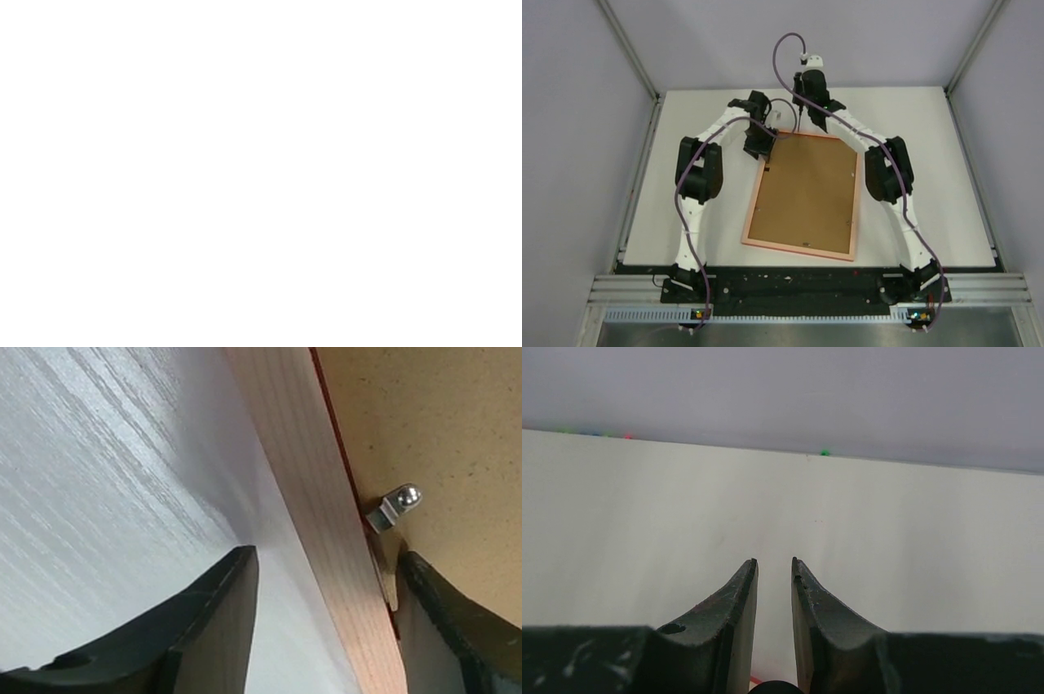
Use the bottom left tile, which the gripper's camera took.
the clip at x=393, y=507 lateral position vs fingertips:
right: 0.7 inches
